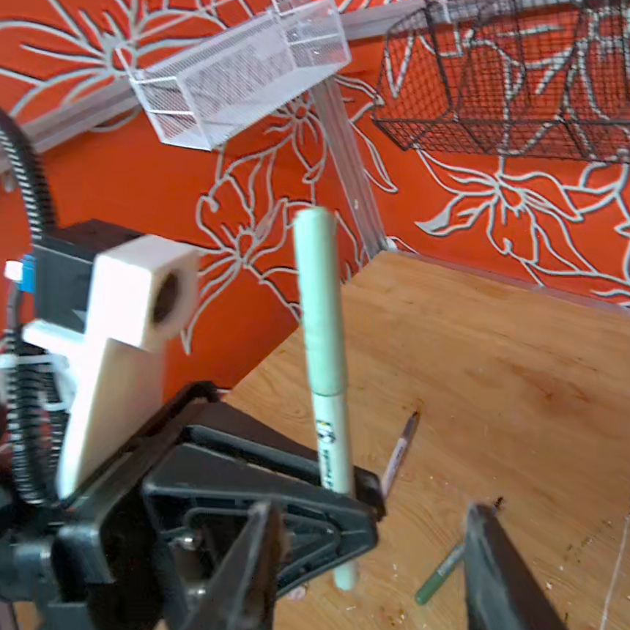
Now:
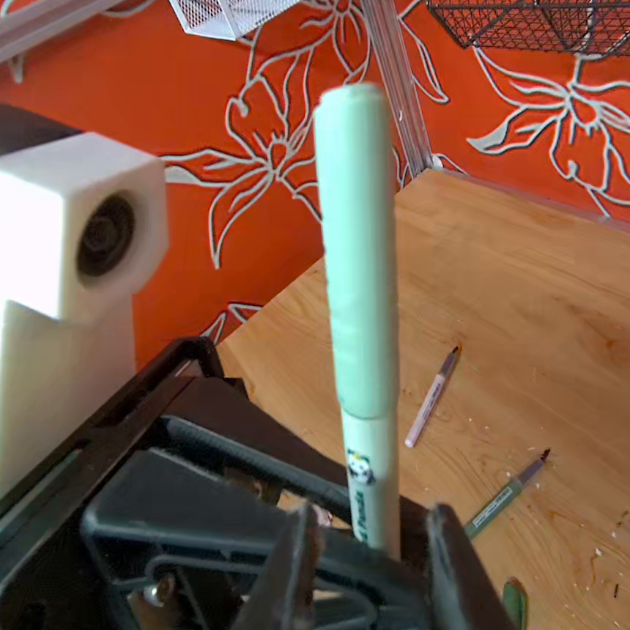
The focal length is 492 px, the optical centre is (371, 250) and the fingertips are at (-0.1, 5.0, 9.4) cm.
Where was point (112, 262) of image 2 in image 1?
[164, 316]
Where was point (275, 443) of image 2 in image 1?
[269, 438]
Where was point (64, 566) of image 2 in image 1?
[130, 518]
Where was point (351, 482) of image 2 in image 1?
[319, 445]
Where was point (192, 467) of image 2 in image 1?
[213, 453]
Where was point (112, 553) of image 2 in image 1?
[161, 511]
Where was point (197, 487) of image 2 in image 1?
[218, 464]
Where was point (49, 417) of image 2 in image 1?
[115, 426]
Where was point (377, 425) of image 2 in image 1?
[336, 400]
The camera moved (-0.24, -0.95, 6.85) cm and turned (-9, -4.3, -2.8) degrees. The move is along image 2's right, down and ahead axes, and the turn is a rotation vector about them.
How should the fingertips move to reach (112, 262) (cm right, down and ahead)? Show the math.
Match in image 1: (164, 316)
Lens distortion: small
With the camera's turn undone = (164, 316) rotated by (9, 4.3, 2.8) degrees = (207, 229)
Disparity in x = 207 − 112 = 95 px
Pixels from centre = 207 − 371 = -164 px
Depth = (focal length × move right − pixels from centre × move ahead) / disparity = (492 × (-0.24) − (-164) × 6.85) / 95 = (-118.08 − (-1123.4)) / 95 = 1005.32 / 95 = 10.6 cm
Right of the camera = (x − centre x) × depth / focal length = (112 − 371) × 10.6 / 492 = -5.6 cm
Down from the camera = (y − centre y) × depth / focal length = (262 − 250) × 10.6 / 492 = 0.3 cm
From the fingertips = (right, down, depth) − fingertips = (-5.6, 0.3, 10.6) − (-0.1, 5.0, 9.4) = (-5.5, -4.7, 1.2) cm
If I closed now, would that point be between the fingertips? no
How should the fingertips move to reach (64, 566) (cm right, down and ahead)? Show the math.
Match in image 1: (130, 518)
Lens distortion: small
With the camera's turn undone = (130, 518) rotated by (9, 4.3, 2.8) degrees = (178, 409)
Disparity in y = 409 − 566 = -157 px
Pixels from centre = 409 − 250 = 159 px
Depth = (focal length × move down − pixels from centre × move ahead) / disparity = (492 × (-0.95) − 159 × 6.85) / (-157) = (-467.4 − 1089.15) / (-157) = -1556.55 / (-157) = 9.9 cm
Right of the camera ≈ -6.2 cm
Down from the camera ≈ 6.0 cm
From the fingertips = (right, down, depth) − fingertips = (-6.2, 6.0, 9.9) − (-0.1, 5.0, 9.4) = (-6.1, 1.0, 0.5) cm
If I closed now, would that point be between the fingertips? no
